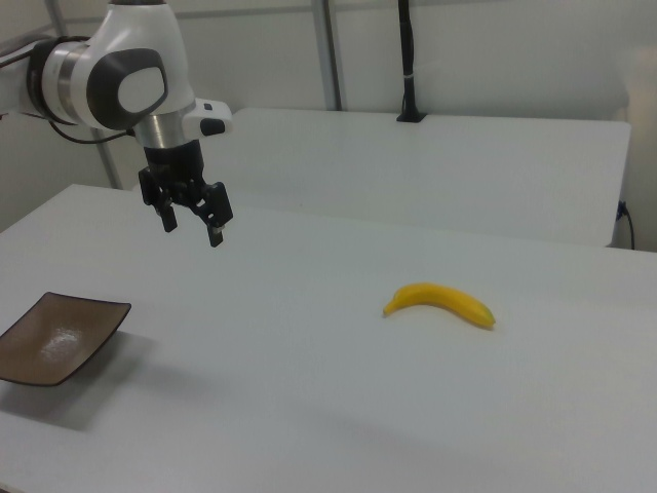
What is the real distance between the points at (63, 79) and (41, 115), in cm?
8.2
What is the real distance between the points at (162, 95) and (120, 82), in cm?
6.5
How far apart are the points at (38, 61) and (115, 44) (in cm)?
9.4
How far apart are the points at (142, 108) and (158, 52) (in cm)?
7.6
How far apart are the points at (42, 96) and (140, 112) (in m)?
0.113
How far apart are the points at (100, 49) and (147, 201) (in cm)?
29.2
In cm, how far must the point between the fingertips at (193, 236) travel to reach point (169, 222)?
4.6
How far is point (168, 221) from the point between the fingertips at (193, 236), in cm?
4.7
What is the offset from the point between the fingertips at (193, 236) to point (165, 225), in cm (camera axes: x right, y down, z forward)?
-4.3, -1.7, 0.4
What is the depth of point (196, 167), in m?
0.864
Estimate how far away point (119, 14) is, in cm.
72.2
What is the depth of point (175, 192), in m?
0.899
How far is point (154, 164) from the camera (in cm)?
84.7
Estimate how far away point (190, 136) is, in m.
0.824
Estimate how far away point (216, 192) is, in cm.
86.6
